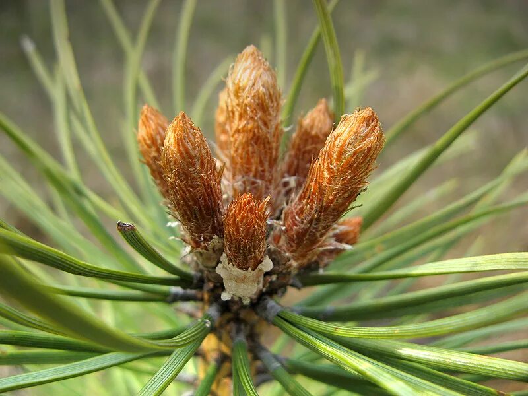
Question: How far away from the viewer does the brown pine bud seen at (332,183) sit?
A: 3.5 inches
B: 2.4 inches
Answer: A: 3.5 inches

Question: Guess the length of the brown pine bud seen at (332,183).
Answer: 0.8 inches

Question: width of the brown pine bud seen at (332,183)?
Answer: 0.3 inches

Question: How broad is the pointed bud tip seen at (193,181)?
Answer: 0.3 inches

Question: depth of the pointed bud tip seen at (193,181)
A: 2.3 inches
B: 3.5 inches
Answer: B: 3.5 inches

